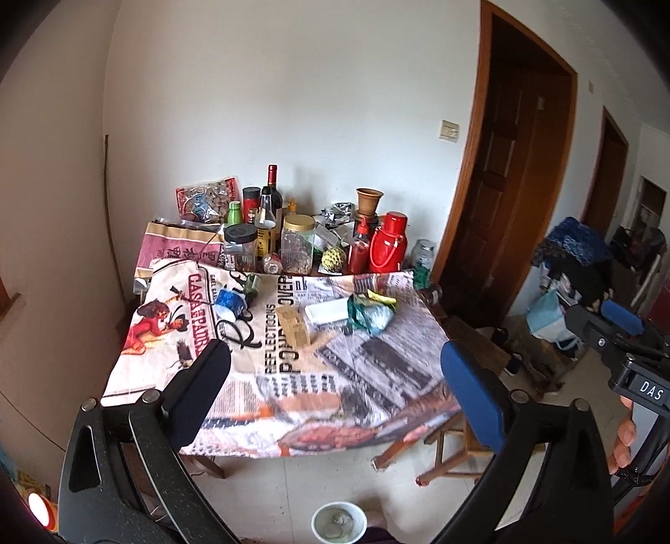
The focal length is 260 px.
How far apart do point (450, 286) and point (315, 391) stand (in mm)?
1978

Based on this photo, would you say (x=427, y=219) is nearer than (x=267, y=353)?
No

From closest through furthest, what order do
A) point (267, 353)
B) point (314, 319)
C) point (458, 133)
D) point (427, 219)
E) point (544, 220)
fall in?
1. point (267, 353)
2. point (314, 319)
3. point (458, 133)
4. point (427, 219)
5. point (544, 220)

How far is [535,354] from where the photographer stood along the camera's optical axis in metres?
1.315

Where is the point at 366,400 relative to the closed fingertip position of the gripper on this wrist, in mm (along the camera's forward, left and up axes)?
(291, -56, -202)

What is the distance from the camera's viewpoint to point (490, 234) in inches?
66.32

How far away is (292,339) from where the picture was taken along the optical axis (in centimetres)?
50.6

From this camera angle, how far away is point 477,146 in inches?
36.41

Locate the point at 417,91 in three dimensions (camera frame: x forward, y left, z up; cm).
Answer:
(77.9, -31.5, 68.9)

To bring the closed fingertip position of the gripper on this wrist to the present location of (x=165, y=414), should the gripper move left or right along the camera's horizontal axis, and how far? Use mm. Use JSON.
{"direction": "left", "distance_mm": 53}

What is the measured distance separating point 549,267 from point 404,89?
1339 mm

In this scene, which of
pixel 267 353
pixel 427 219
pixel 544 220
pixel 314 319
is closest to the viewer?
pixel 267 353

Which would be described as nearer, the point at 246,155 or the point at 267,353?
the point at 267,353

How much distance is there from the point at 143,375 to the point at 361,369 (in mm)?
449

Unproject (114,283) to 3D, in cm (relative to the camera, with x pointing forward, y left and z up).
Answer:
(84.4, 99.7, -6.4)

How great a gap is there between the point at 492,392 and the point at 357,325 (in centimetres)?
46.9

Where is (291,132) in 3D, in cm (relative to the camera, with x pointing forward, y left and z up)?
(81.3, 15.7, 49.0)

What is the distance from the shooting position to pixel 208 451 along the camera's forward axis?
1.357 ft

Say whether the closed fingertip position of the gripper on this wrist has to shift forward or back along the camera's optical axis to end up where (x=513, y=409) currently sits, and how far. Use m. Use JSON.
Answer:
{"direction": "back", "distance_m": 0.071}

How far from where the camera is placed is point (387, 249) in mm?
725

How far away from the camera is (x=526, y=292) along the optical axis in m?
1.498

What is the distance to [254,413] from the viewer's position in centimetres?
37.4

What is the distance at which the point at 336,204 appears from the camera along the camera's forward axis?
3.212 ft

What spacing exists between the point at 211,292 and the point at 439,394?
584 millimetres

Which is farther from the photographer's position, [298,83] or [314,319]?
[298,83]

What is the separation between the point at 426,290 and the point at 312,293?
58.7cm

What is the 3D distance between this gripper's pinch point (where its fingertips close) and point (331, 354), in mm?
407
